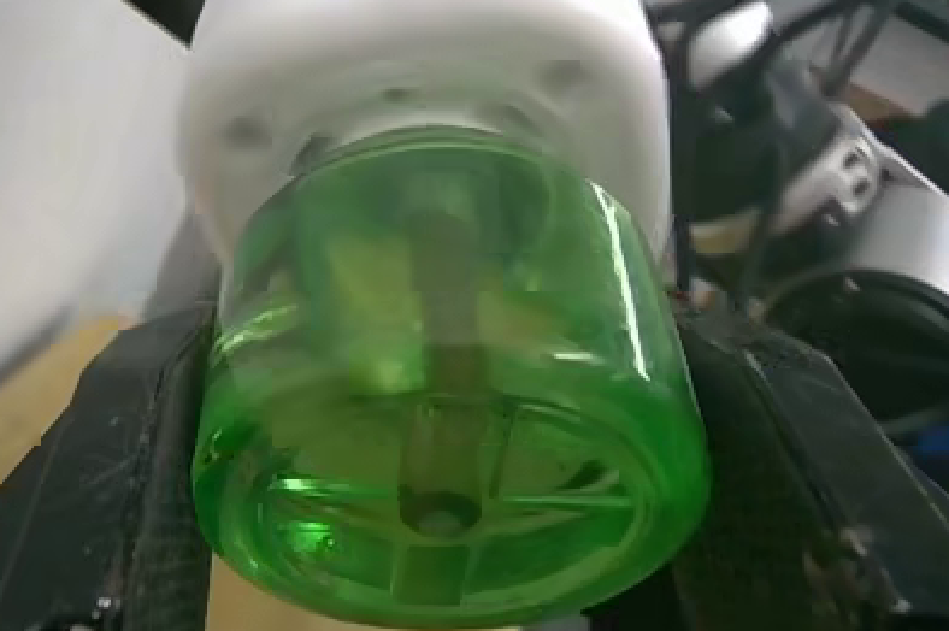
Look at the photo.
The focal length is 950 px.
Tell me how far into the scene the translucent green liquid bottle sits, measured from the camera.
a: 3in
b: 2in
a

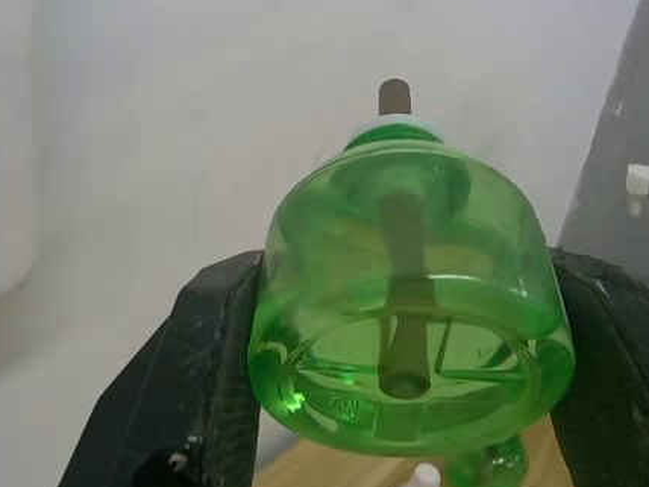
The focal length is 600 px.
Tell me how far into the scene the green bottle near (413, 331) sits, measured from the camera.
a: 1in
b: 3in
b

